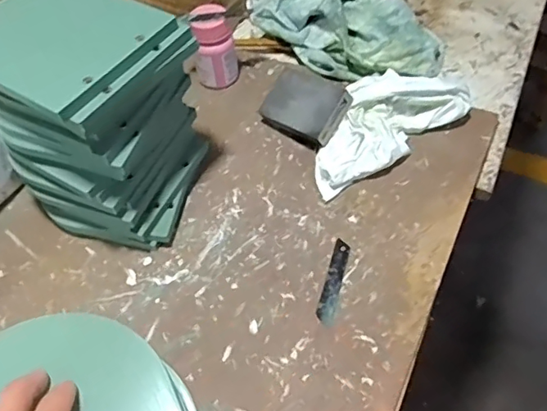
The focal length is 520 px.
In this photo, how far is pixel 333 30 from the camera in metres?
0.743

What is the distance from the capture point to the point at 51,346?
0.301 m

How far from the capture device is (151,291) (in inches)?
21.96

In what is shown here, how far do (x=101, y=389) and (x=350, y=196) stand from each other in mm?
402

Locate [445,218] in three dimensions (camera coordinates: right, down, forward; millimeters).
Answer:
(193, 15, 590)

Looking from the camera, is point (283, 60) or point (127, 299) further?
point (283, 60)

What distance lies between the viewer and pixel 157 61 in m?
0.495

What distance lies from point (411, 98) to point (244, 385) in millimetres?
405

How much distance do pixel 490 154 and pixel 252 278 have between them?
0.342 meters

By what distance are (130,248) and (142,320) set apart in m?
0.096

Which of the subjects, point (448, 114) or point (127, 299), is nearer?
point (127, 299)

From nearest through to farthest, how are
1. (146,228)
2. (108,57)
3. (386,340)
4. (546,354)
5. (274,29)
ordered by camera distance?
1. (108,57)
2. (386,340)
3. (146,228)
4. (274,29)
5. (546,354)

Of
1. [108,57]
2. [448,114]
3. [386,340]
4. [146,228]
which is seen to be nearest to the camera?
[108,57]

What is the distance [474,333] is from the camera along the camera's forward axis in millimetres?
1415

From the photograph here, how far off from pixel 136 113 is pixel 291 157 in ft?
0.730

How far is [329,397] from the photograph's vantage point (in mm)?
476

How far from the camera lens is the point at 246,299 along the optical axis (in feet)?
1.784

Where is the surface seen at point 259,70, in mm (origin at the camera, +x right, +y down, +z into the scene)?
(-20, -196, 777)

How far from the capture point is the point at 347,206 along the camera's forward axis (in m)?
0.611

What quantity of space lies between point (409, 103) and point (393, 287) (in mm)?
253

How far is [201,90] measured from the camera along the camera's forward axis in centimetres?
75.9

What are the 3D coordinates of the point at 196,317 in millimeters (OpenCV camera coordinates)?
(-80, 115, 536)
